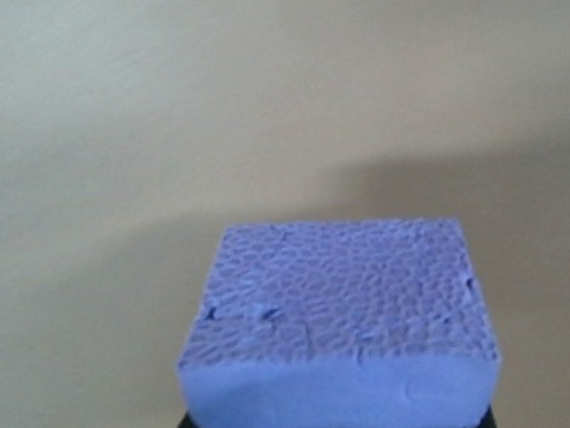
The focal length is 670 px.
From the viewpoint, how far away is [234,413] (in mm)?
131

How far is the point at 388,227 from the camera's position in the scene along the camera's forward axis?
17.1 cm

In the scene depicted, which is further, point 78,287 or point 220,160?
point 78,287

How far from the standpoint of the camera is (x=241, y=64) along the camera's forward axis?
0.235m

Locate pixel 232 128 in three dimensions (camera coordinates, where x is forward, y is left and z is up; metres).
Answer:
(0.243, 0.018, 0.031)

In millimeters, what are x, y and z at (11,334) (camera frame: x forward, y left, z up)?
(278, 104, -46)

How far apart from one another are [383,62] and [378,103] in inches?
0.58

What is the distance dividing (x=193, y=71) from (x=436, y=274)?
128 millimetres

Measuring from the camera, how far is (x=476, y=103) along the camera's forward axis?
0.758ft

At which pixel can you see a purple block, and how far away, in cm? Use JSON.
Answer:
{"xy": [339, 346], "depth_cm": 12.8}

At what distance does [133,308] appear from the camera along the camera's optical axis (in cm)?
26.9

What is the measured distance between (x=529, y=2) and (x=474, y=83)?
0.110ft

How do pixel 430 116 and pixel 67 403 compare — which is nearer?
pixel 430 116

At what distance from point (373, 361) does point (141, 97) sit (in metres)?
0.152

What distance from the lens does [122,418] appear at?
0.286m

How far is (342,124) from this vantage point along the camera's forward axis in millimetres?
238

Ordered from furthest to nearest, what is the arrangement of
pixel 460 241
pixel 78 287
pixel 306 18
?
pixel 78 287 > pixel 306 18 > pixel 460 241

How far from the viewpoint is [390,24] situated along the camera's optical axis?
22.5 centimetres
